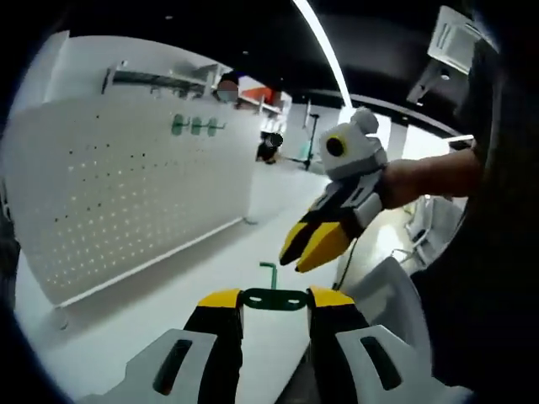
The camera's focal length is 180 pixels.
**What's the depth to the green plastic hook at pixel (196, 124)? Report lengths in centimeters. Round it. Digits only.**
35

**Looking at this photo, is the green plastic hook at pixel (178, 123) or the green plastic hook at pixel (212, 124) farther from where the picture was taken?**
green plastic hook at pixel (212, 124)

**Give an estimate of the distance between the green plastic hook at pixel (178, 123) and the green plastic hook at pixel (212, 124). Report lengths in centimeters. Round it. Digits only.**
10

